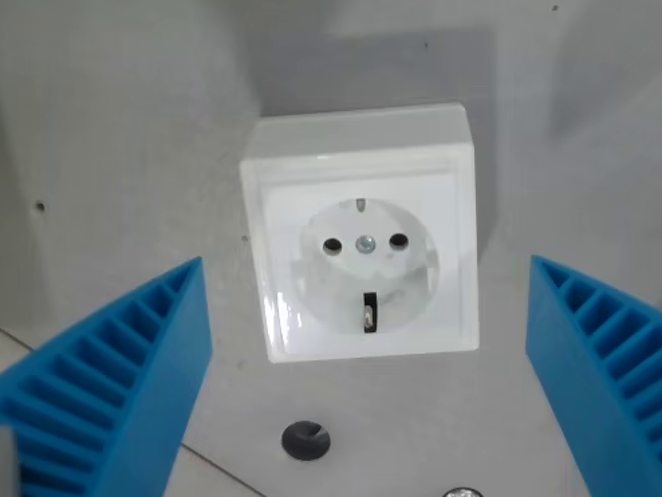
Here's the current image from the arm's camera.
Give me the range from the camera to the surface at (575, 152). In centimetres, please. 25.3 cm from the camera.
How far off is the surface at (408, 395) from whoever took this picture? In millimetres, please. The depth is 293 mm.
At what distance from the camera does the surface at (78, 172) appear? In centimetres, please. Depth: 26.5 cm.
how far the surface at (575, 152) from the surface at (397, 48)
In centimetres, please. ~6.4 cm
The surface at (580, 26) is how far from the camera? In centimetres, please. 23.7 cm, roughly.
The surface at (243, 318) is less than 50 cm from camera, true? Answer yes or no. yes
